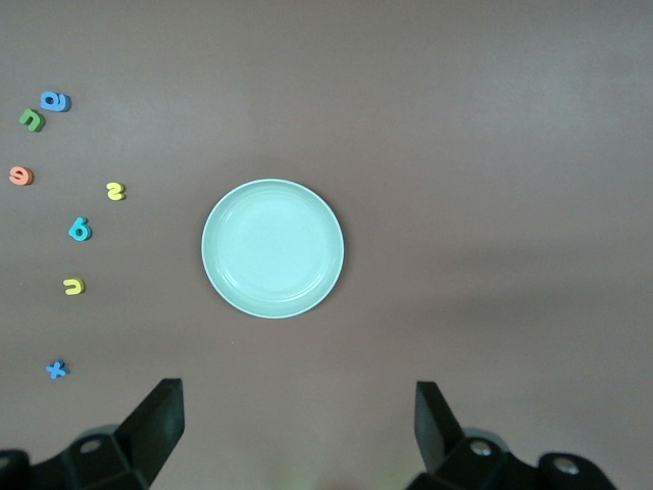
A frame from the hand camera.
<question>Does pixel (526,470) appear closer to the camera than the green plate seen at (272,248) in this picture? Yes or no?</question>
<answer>yes</answer>
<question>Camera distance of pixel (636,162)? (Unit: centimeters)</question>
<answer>around 55.1 centimeters</answer>
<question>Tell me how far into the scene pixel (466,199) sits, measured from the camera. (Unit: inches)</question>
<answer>around 22.1 inches</answer>
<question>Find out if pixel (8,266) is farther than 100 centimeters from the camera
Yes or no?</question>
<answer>no</answer>
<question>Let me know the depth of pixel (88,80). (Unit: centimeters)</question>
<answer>around 53.4 centimeters</answer>
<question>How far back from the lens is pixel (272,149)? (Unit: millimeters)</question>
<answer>around 550 millimeters</answer>
